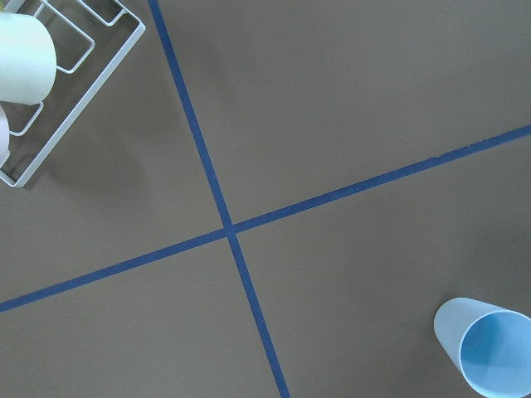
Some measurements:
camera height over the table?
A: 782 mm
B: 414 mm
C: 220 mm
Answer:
B
